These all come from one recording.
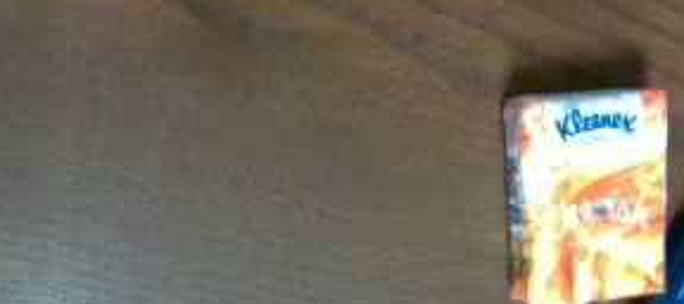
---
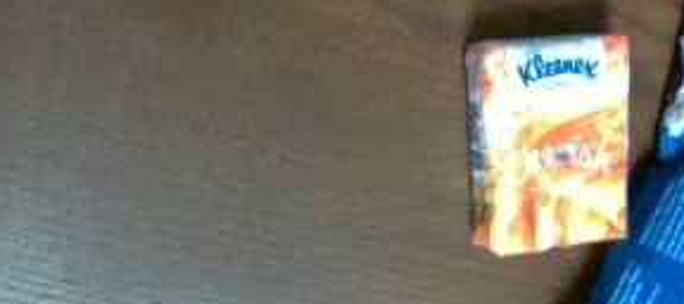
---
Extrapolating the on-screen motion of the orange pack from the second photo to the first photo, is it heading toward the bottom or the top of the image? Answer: the bottom
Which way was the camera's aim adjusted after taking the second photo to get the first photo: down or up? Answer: up
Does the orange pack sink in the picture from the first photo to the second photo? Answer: no
